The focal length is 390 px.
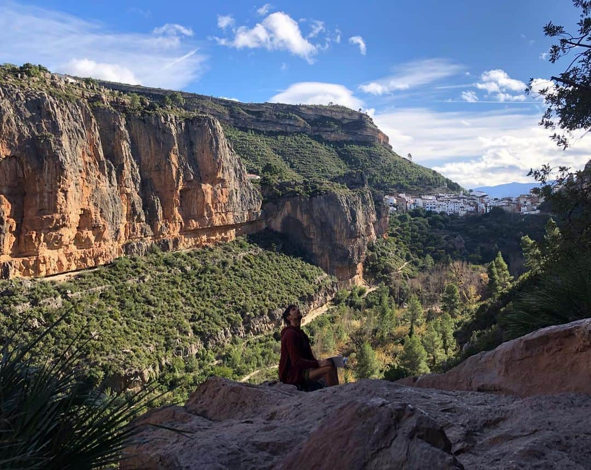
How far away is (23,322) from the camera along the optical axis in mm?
2053

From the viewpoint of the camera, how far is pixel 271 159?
5291cm

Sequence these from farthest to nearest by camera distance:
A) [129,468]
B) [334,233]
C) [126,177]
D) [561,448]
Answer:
1. [334,233]
2. [126,177]
3. [129,468]
4. [561,448]

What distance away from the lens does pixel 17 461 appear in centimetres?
136

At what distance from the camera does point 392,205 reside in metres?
61.8

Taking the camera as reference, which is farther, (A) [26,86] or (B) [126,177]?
(B) [126,177]

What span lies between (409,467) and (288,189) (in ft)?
120

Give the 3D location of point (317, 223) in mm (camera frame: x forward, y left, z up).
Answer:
(37000, -2051, 1064)

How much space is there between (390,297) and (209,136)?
21.1 m

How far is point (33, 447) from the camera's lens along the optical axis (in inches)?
58.3

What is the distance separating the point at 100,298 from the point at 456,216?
158 feet

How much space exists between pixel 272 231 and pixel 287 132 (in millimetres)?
35456

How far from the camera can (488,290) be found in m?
30.2

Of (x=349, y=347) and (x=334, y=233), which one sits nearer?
(x=349, y=347)

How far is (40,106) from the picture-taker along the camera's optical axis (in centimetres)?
1822

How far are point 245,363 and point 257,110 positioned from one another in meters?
55.7

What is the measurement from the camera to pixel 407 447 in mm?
1565

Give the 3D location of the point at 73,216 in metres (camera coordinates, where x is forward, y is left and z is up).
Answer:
(19.86, 11.30, 0.93)

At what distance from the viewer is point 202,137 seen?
28562 millimetres

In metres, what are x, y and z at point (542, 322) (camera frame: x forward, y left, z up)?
(4.12, -2.61, -0.92)

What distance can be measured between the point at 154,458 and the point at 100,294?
19.8 metres

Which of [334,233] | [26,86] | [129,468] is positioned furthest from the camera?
[334,233]

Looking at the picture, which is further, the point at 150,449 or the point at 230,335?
the point at 230,335
